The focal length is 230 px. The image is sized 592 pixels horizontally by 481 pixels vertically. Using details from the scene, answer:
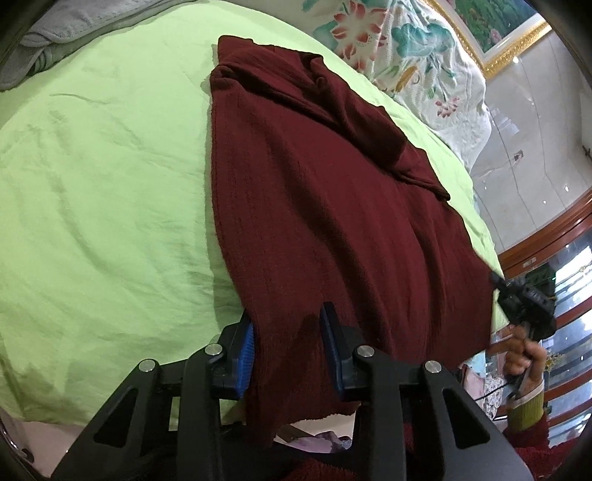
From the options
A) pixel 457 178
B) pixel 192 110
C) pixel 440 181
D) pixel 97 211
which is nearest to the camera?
pixel 97 211

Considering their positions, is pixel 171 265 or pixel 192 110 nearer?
pixel 171 265

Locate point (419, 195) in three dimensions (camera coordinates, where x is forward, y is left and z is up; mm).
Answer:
(338, -219, 91)

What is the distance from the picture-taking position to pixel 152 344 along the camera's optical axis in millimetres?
91

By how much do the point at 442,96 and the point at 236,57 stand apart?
814 mm

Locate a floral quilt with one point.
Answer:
(414, 55)

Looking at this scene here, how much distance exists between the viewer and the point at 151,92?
0.139m

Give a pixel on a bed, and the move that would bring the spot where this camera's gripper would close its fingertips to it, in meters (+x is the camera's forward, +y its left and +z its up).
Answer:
[103, 177], offset (-0.033, 0.111, 0.077)

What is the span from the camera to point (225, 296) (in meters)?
0.119

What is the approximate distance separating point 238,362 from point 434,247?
30.1 centimetres

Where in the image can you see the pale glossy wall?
[533,147]

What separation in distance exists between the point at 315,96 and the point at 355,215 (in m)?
0.183

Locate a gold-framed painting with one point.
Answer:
(496, 33)

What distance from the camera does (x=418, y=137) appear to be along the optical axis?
541 mm

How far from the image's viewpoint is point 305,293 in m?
0.139

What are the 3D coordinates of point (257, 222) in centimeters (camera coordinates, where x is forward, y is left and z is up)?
(14.0, 2.0, 1.7)

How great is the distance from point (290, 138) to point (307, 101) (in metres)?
0.097

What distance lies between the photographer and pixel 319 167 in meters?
0.213

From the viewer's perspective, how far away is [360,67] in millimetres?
497

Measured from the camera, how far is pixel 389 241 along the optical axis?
0.229 meters

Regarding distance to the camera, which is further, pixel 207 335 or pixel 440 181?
pixel 440 181
